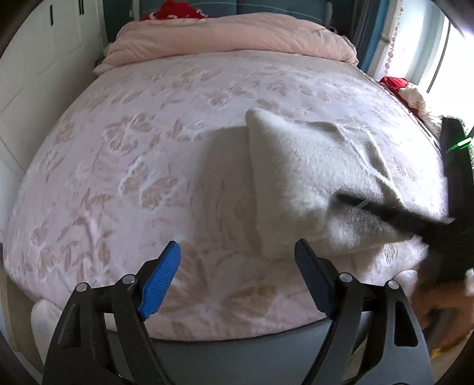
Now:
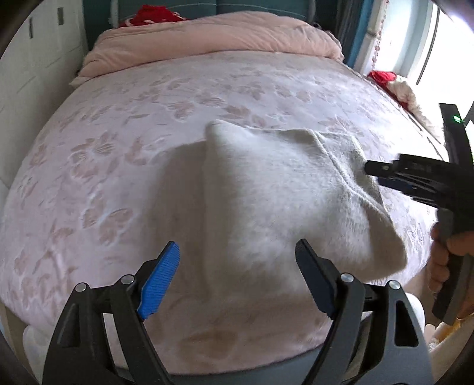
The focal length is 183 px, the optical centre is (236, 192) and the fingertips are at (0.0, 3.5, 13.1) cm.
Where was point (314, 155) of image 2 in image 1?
[339, 141]
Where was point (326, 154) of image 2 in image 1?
[347, 141]
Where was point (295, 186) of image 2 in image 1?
[327, 161]
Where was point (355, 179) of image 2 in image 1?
[370, 162]
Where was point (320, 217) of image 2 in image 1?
[347, 184]
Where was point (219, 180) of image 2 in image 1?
[267, 152]
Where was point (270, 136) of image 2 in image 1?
[301, 125]
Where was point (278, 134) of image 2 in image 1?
[307, 124]
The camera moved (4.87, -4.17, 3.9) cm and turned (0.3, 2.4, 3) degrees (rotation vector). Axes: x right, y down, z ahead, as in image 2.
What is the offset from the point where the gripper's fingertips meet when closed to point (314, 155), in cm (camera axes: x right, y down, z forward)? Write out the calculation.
In image 1: (339, 141)
Lens distortion: too large to triangulate
Depth ≈ 22.6 cm
Right of the camera ≈ 10.6 cm
Down from the camera ≈ -5.0 cm
Offset = (right, down, depth) - fingertips = (10.6, -5.0, 22.6) - (0.0, 3.5, 13.1) = (10.6, -8.5, 9.5) cm
Between the fingers? no
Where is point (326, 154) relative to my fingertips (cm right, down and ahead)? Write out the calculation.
In image 1: (347, 141)
Lens distortion: too large to triangulate
Depth ≈ 22.8 cm
Right of the camera ≈ 12.5 cm
Down from the camera ≈ -5.4 cm
Offset = (right, down, depth) - fingertips = (12.5, -5.4, 22.8) - (0.0, 3.5, 13.1) = (12.5, -8.9, 9.7) cm
Between the fingers? no
